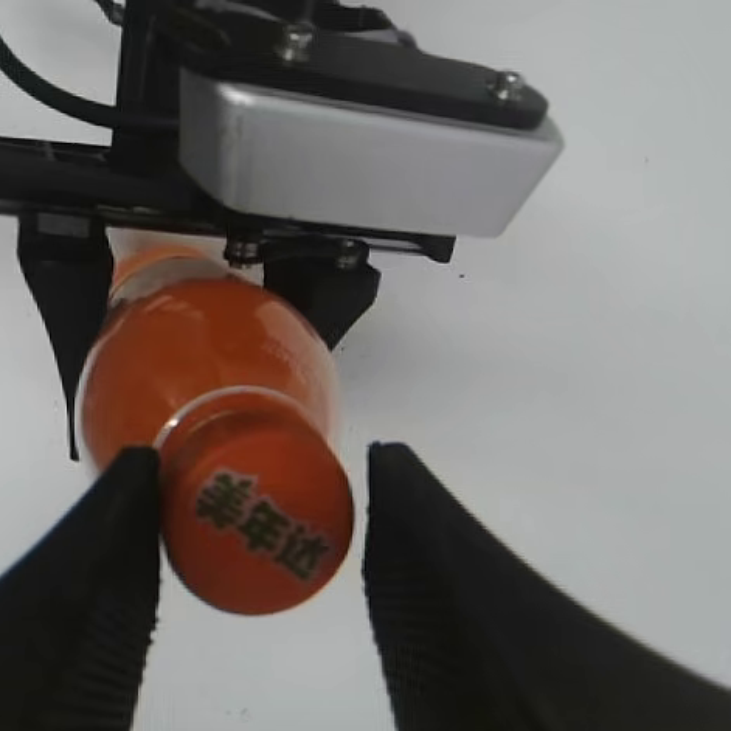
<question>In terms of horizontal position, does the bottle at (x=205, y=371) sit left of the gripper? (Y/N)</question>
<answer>Y.</answer>
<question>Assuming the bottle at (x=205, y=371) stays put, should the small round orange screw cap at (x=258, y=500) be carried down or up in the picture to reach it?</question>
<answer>Up.</answer>
